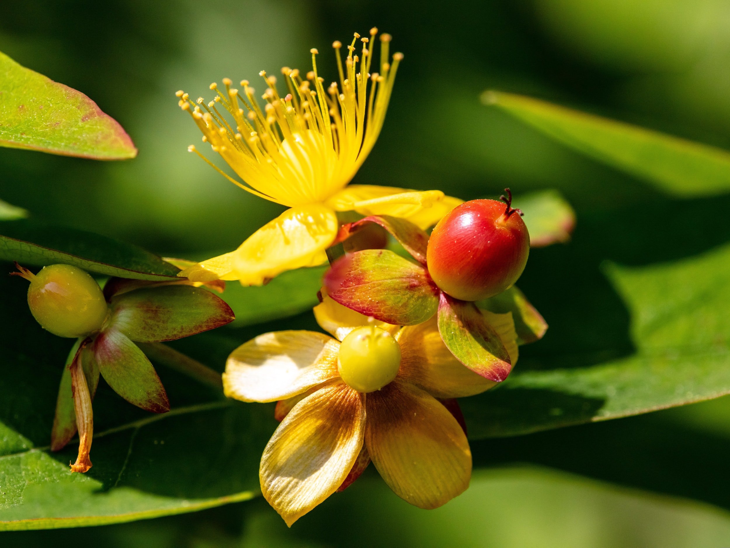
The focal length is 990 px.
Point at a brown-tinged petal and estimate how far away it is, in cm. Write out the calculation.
Location: (313, 451)
Endpoints: (276, 511), (351, 389)
Apparent span = sqrt((351 - 276)**2 + (511 - 389)**2) = 143 px
Real span ~ 1.2 cm
Distance = focal length * real span / apparent span = 990 * 1.2 / 143 = 8.3 cm
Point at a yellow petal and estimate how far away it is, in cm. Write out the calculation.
Location: (274, 247)
Endpoints: (181, 275), (336, 221)
Apparent span = sqrt((336 - 181)**2 + (275 - 221)**2) = 164 px
Real span ~ 1.5 cm
Distance = focal length * real span / apparent span = 990 * 1.5 / 164 = 9.1 cm
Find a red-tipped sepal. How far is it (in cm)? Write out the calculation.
Location: (167, 313)
Endpoints: (111, 316), (231, 310)
Apparent span = sqrt((231 - 111)**2 + (316 - 310)**2) = 120 px
Real span ~ 1.0 cm
Distance = focal length * real span / apparent span = 990 * 1.0 / 120 = 8.2 cm
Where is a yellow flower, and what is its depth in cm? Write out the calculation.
Location: (359, 412)
Endpoints: (225, 392), (488, 388)
Apparent span = sqrt((488 - 225)**2 + (392 - 388)**2) = 263 px
Real span ~ 2.3 cm
Distance = focal length * real span / apparent span = 990 * 2.3 / 263 = 8.7 cm
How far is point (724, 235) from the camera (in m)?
0.117
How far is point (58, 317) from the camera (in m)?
0.083
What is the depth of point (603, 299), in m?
0.114
